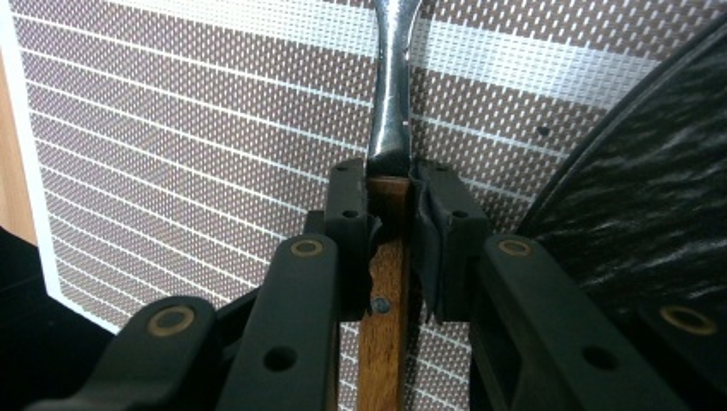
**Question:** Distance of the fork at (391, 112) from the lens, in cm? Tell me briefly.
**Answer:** In this image, the depth of the fork at (391, 112) is roughly 9.0 centimetres.

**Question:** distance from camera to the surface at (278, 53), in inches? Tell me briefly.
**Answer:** The distance between the lens and the surface at (278, 53) is 4.3 inches.

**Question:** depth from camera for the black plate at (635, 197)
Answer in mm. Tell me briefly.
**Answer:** The distance from the camera to the black plate at (635, 197) is 70 millimetres.

